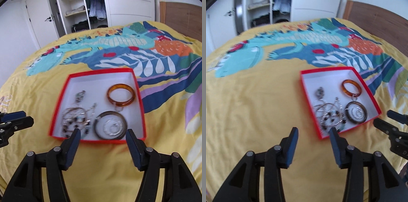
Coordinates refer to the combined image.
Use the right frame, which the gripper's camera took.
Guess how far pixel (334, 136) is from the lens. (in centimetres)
9.2cm
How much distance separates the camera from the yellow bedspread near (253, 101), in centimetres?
25.9cm
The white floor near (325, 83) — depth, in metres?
0.309m
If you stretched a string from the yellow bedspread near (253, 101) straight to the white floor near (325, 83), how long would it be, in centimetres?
23.9cm
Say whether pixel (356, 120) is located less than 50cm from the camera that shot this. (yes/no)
Yes
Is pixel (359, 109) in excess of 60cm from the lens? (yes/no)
No
